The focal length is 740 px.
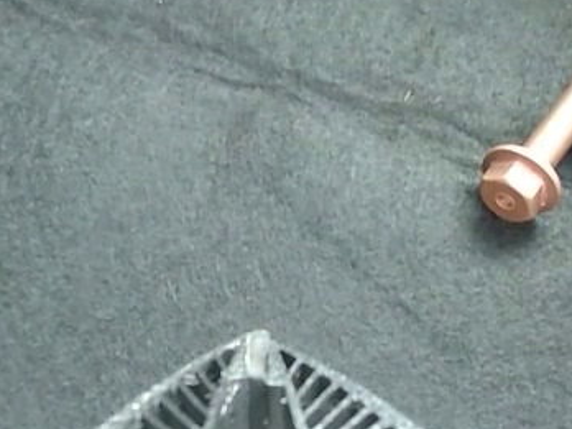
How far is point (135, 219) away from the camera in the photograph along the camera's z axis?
10.07 inches

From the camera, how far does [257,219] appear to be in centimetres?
25.2

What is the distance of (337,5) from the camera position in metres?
0.284

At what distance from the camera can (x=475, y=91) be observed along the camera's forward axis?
26.8 cm

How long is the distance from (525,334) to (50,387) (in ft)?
0.502

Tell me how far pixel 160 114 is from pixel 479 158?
11.6 cm

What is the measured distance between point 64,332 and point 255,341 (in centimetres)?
13.1

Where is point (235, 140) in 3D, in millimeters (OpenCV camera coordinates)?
(-17, -26, 263)

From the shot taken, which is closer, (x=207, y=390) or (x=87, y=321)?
(x=207, y=390)

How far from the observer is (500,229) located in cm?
25.7

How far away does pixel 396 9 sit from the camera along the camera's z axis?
28.1 cm

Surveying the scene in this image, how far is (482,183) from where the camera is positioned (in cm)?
24.8

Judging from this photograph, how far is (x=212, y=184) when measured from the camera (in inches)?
10.15

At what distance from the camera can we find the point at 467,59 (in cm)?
27.2

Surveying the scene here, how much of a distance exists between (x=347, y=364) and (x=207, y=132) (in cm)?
9.5

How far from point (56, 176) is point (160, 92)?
0.047 metres

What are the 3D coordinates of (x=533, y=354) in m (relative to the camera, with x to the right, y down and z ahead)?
(0.081, 0.046, 0.237)

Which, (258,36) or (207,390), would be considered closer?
(207,390)

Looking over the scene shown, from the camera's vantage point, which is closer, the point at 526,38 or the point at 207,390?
the point at 207,390

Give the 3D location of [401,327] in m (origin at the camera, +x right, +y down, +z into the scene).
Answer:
(0.039, 0.038, 0.244)

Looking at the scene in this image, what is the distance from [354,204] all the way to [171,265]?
0.065 metres
